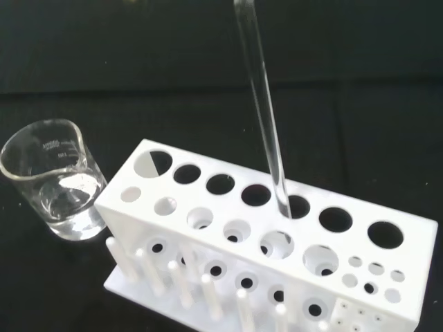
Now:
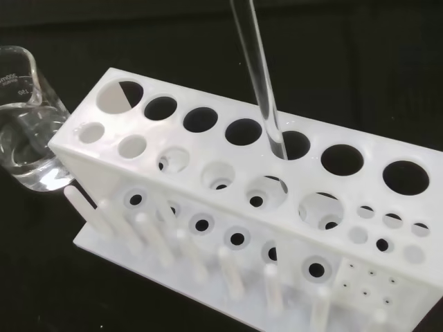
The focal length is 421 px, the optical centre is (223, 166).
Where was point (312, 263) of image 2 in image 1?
[311, 304]
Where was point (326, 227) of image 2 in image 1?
[323, 273]
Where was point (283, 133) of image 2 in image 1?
[289, 197]
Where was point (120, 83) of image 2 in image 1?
[151, 152]
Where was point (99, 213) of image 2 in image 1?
[129, 260]
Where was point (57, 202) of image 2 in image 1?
[86, 249]
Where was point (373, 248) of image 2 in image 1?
[362, 291]
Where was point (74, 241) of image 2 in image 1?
[104, 285]
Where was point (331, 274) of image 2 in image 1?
[327, 314]
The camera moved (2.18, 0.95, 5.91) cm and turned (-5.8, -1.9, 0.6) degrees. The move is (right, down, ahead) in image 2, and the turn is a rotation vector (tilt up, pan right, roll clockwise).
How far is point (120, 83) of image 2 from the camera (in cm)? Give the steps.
Same point in image 1: (151, 152)
Lens distortion: small
Without the rotation = (151, 152) rotated by (5.8, 1.9, -0.6) degrees = (164, 110)
Disparity in x = 164 − 120 = 44 px
Pixels from centre = 164 − 223 = -59 px
Depth = (focal length × move right − pixels from centre × move ahead) ÷ disparity = (421 × 2.18 − (-59) × 5.91) ÷ 44 = (917.78 − (-348.69)) ÷ 44 = 1266.47 ÷ 44 = 28.8 cm
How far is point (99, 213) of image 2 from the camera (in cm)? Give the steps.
Same point in image 1: (129, 260)
Lens distortion: small
Without the rotation = (129, 260) rotated by (5.8, 1.9, -0.6) degrees = (146, 216)
Disparity in x = 146 − 99 = 47 px
Pixels from centre = 146 − 223 = -77 px
Depth = (focal length × move right − pixels from centre × move ahead) ÷ disparity = (421 × 2.18 − (-77) × 5.91) ÷ 47 = (917.78 − (-455.07)) ÷ 47 = 1372.85 ÷ 47 = 29.2 cm
